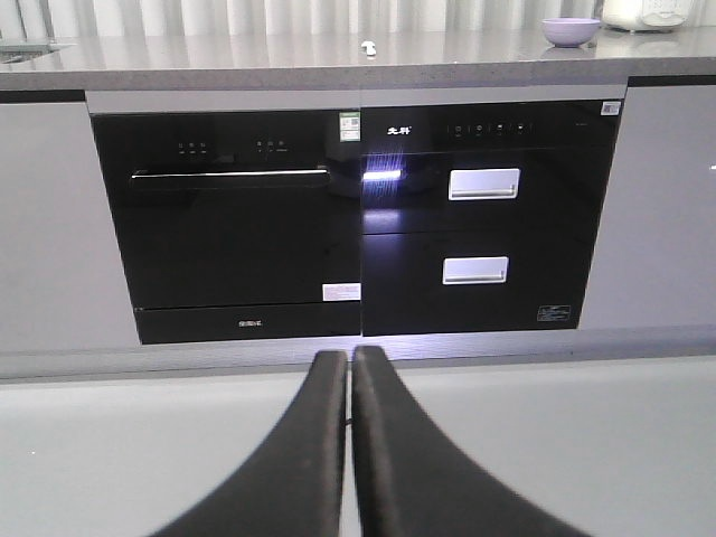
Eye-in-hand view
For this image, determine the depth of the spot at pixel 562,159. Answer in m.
1.211 m
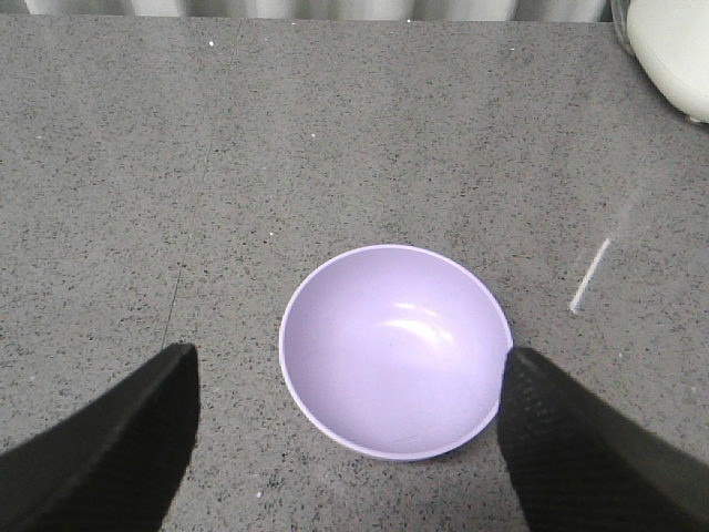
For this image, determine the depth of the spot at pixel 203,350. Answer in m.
0.377 m
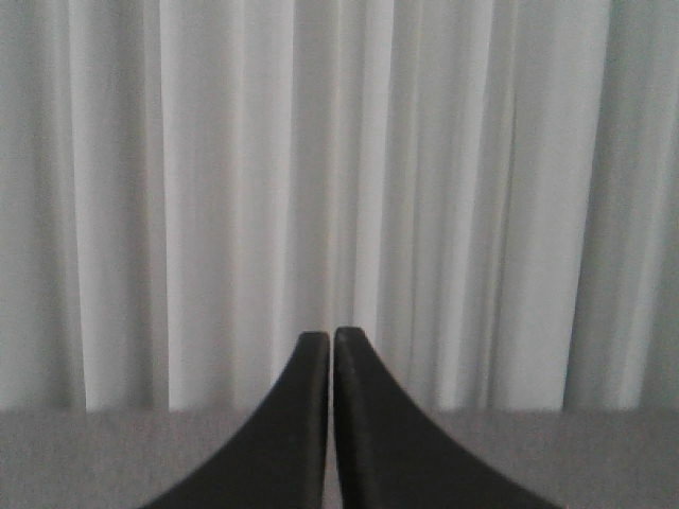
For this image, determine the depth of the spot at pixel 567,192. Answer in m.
0.717 m
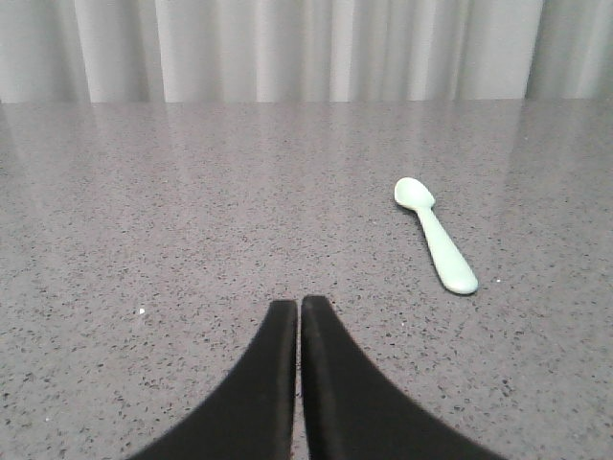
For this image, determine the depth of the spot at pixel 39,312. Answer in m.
0.287 m
